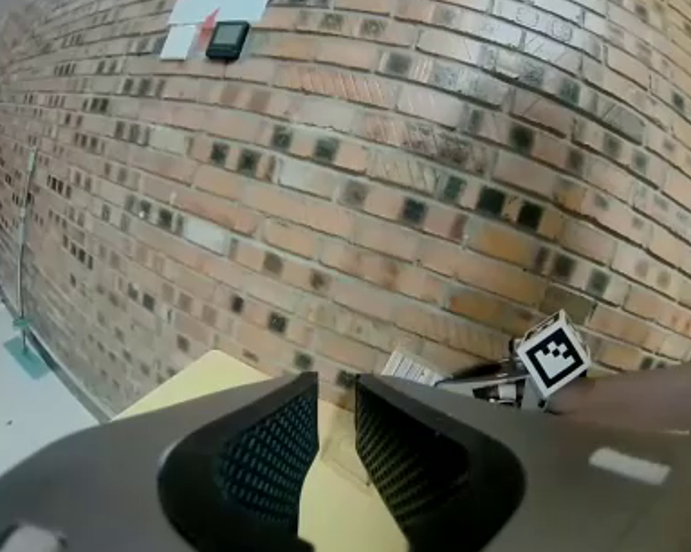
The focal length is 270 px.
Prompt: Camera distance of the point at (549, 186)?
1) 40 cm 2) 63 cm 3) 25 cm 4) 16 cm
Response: 1) 40 cm

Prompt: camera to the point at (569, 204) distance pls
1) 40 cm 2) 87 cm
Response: 1) 40 cm

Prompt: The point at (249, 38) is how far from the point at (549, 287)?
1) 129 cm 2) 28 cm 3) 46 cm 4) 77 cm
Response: 4) 77 cm

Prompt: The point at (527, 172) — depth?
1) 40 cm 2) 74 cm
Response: 1) 40 cm

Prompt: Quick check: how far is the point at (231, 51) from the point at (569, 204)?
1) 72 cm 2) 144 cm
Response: 1) 72 cm

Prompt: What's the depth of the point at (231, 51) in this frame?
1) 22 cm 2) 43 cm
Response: 2) 43 cm

